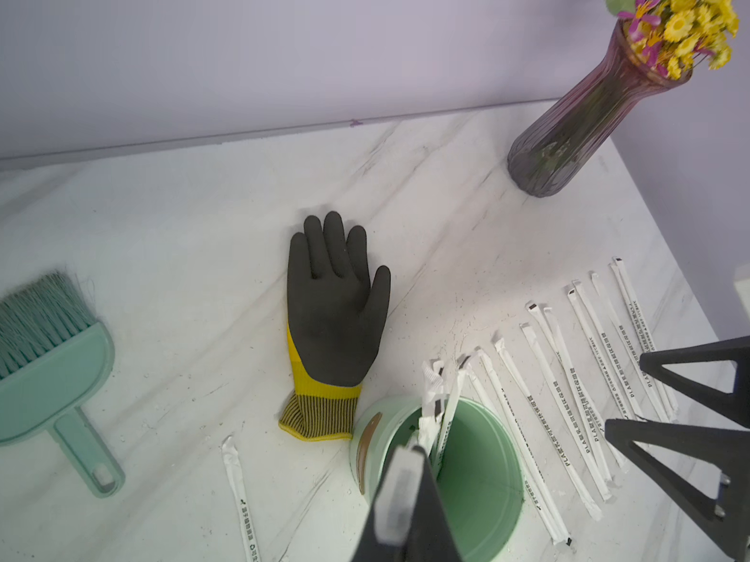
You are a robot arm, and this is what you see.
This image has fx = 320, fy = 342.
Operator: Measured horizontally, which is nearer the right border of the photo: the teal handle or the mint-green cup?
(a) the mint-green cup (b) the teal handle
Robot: a
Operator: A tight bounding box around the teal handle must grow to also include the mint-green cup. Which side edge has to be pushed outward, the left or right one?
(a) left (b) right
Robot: b
